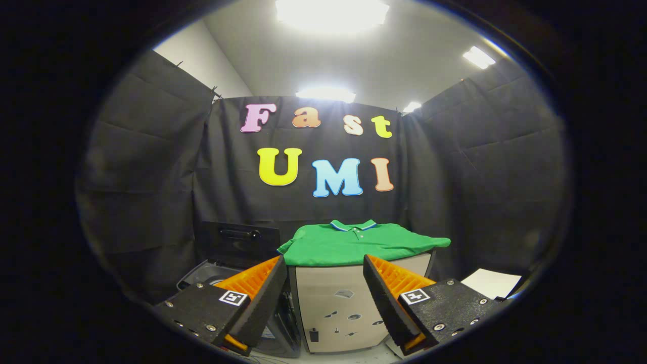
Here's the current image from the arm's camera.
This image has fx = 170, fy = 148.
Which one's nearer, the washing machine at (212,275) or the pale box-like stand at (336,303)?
the pale box-like stand
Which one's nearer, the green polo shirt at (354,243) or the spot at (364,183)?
the green polo shirt at (354,243)
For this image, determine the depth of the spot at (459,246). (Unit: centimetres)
approx. 69.2 centimetres
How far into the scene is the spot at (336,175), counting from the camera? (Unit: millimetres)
approx. 1167 millimetres
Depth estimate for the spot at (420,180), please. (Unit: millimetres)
approx. 1062 millimetres
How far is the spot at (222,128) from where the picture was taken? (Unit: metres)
approx. 1.005 metres
